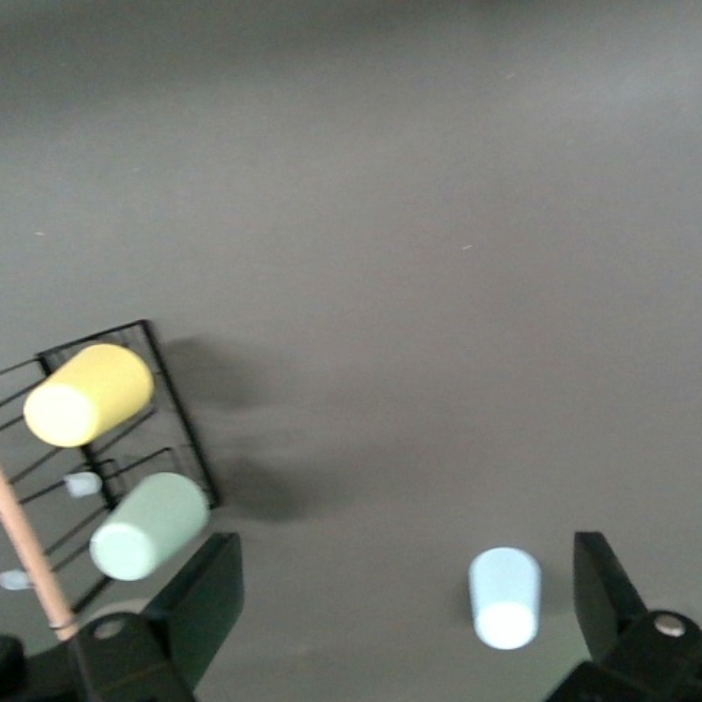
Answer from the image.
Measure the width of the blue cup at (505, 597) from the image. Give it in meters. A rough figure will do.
0.07 m
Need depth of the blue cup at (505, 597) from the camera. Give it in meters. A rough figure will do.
0.57 m
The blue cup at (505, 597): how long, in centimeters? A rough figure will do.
11 cm
